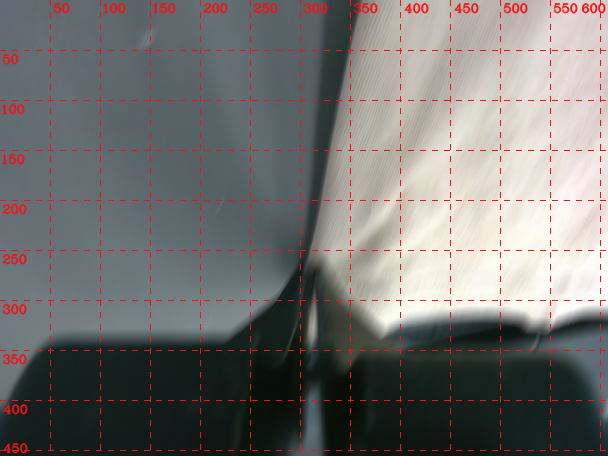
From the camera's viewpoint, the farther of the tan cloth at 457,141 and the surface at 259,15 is the tan cloth at 457,141.
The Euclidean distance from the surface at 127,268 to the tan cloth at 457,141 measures 0.121 m.
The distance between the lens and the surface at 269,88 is 0.102 m.
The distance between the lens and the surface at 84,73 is 0.092 m.
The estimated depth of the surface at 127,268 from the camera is 0.134 m.
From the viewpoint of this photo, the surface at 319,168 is 0.120 m away.
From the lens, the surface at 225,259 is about 0.139 m away.
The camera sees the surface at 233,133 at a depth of 0.108 m.
